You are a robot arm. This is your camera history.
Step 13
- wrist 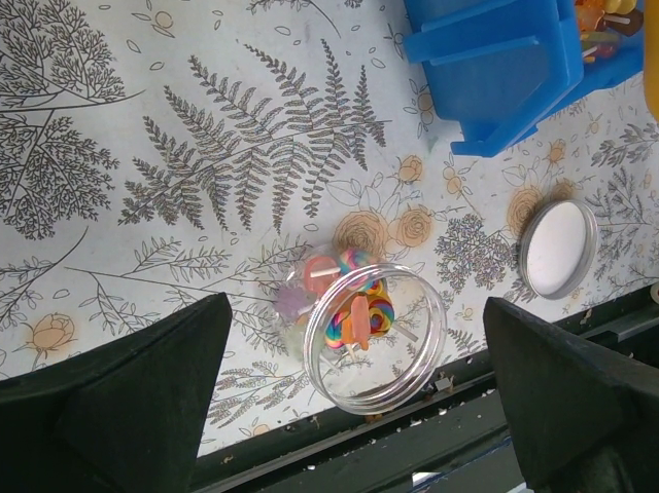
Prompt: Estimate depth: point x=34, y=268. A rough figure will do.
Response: Depth: 9 in.

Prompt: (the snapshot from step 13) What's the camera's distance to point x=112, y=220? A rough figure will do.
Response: That's 9 in.

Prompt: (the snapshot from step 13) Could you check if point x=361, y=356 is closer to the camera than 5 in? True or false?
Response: false

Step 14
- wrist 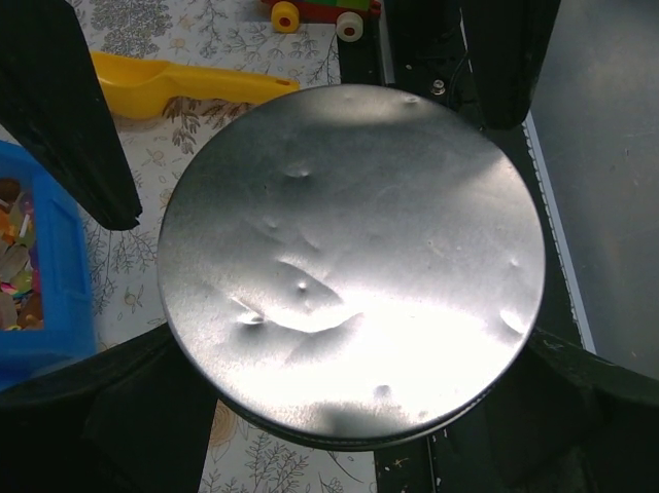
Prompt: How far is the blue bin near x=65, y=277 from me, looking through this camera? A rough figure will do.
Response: 12 in.

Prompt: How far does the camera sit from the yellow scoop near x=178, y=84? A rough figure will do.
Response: The depth is 15 in.

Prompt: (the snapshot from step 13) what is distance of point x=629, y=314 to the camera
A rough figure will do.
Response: It's about 18 in away.

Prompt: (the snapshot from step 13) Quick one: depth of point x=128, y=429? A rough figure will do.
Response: Roughly 3 in from the viewpoint.

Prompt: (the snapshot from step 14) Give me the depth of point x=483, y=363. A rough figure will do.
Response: It's about 3 in away.

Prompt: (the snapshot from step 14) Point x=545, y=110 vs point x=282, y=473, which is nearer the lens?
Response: Point x=282, y=473 is closer to the camera.

